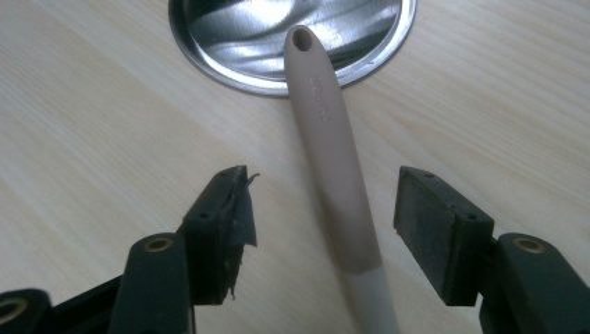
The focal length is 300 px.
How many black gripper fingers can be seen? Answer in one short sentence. There are two black gripper fingers.
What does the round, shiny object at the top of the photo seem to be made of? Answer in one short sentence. It seems to be made of metal.
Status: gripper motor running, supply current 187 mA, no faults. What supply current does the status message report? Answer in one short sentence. The reported supply current is 187 mA.
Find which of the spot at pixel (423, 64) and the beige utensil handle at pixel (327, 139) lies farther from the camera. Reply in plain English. Probably the spot at pixel (423, 64).
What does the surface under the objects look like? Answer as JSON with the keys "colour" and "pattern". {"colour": "light beige", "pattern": "wood grain"}
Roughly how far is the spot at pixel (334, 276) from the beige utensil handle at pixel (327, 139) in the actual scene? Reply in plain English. Estimated: 0.059 m.
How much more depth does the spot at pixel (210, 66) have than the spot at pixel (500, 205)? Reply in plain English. The gap is 0.031 m.
